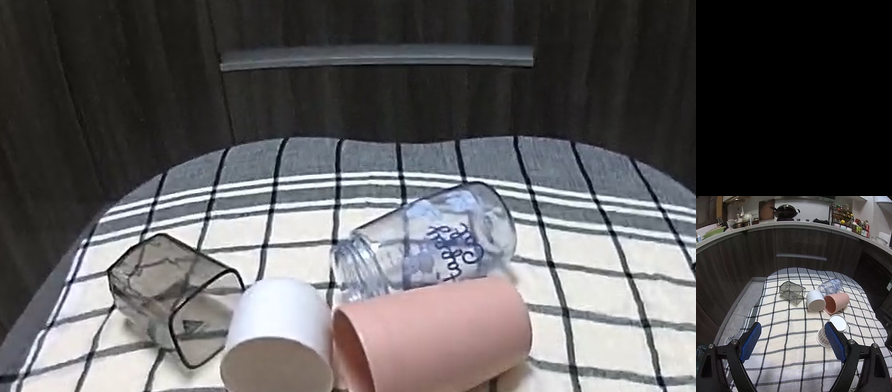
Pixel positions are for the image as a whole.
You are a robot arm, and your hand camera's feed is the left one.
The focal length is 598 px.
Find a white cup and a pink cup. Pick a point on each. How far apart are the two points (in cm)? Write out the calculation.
White cup: pixel (281, 347), depth ≈ 32.7 cm
Pink cup: pixel (434, 340), depth ≈ 32.8 cm
Difference across the image ≈ 8.7 cm
Depth difference = 32.8 - 32.7 = 0.1 cm
Distance = √(difference across the image² + depth difference²) = √(8.7² + 0.1²) = 8.7 cm
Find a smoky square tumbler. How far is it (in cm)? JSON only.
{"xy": [174, 297], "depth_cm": 36.6}
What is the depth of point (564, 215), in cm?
51.9
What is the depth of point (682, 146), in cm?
109.6
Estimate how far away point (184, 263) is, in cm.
39.2
